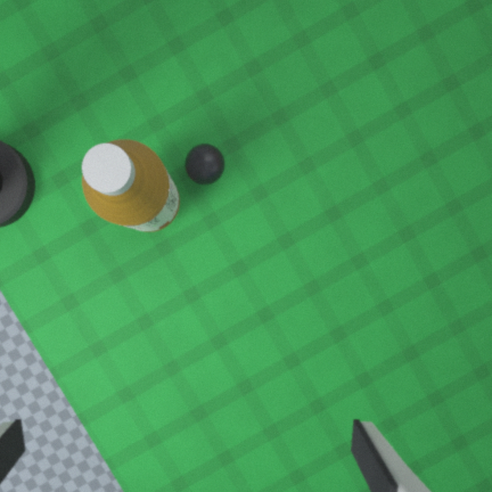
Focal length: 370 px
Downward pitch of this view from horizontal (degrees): 85
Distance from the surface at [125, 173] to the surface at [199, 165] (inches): 5.1
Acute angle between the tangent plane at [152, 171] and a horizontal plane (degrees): 59
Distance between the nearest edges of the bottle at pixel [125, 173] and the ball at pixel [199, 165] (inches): 0.6
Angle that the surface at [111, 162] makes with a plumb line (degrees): 90
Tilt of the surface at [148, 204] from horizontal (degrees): 59
